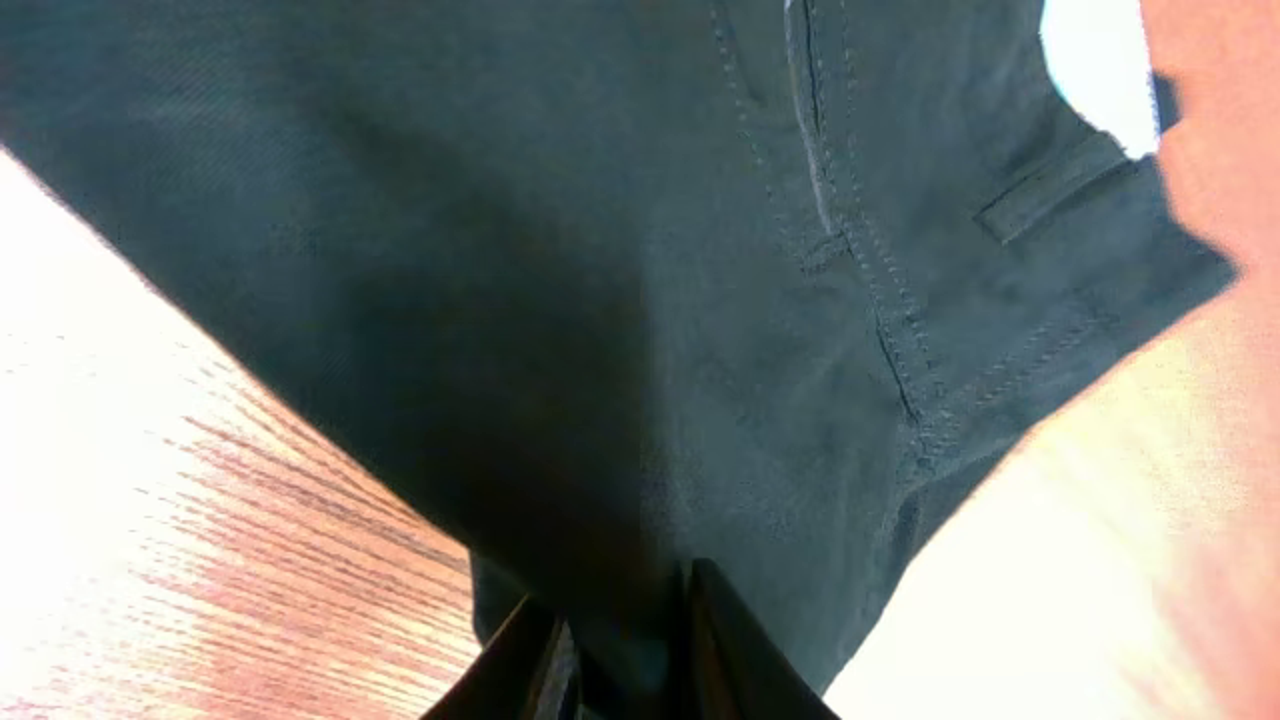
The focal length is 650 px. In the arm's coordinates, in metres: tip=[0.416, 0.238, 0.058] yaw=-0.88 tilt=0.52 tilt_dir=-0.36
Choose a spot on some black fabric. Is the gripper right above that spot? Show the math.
Black fabric: pixel (575, 237)
Where the gripper would land: (500, 438)
Error right in the picture: about 0.019 m
Error up in the picture: about 0.049 m
Picture right, in the arm's axes = (cos(yaw), sin(yaw)) = (cos(-0.88), sin(-0.88)) = (0.637, -0.771)
Picture up, in the arm's axes = (-sin(yaw), cos(yaw)) = (0.771, 0.637)
Move = error right * picture right + error up * picture up = 0.019 * (0.637, -0.771) + 0.049 * (0.771, 0.637) = (0.050, 0.017) m
New position = tip + move = (0.416, 0.238) + (0.050, 0.017) = (0.466, 0.255) m
Distance to move = sqrt(0.050^2 + 0.017^2) = 0.053 m
Lined up (within 0.02 m)? 0.053 >= 0.02, so no
